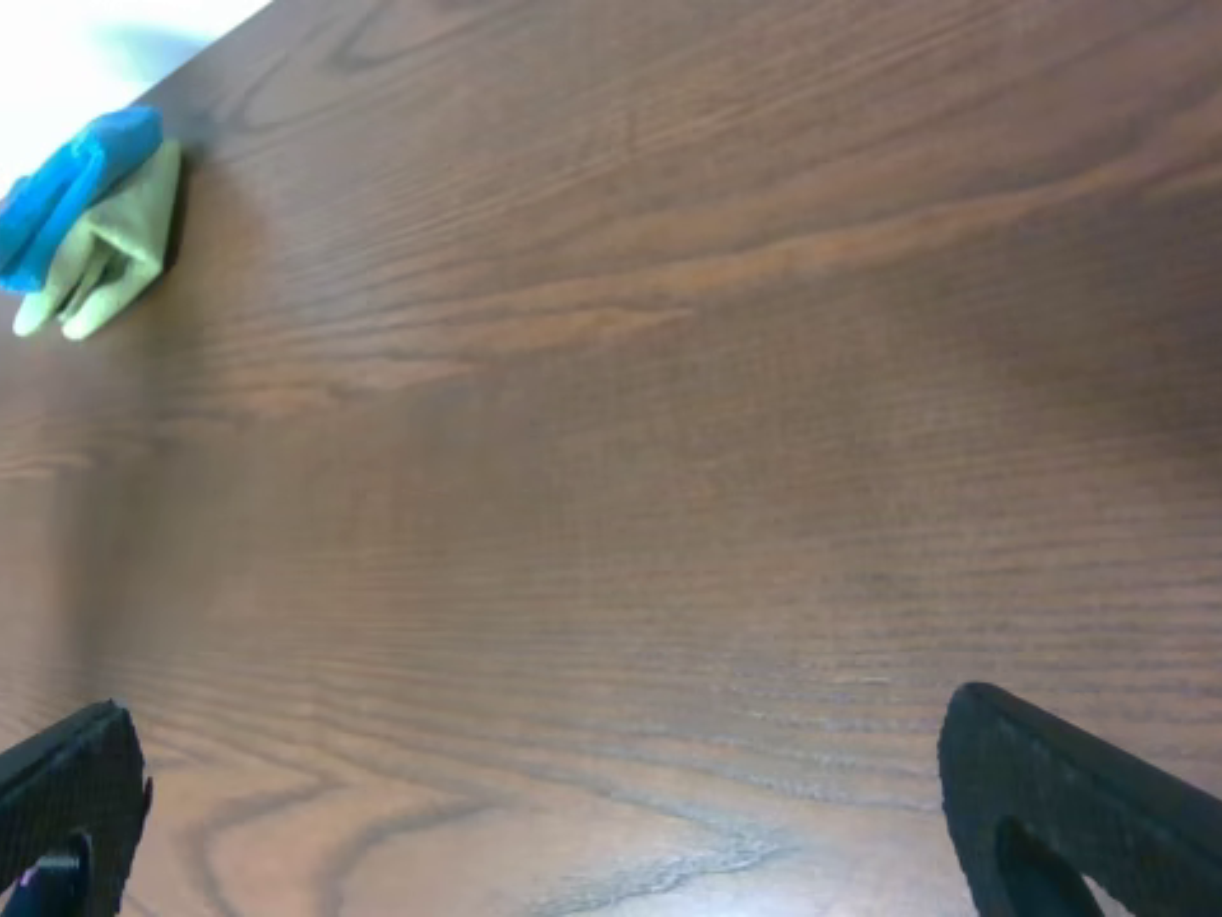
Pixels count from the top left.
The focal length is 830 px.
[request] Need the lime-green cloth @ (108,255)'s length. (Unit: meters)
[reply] 0.158
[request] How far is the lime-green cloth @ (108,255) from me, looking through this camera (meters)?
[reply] 0.572
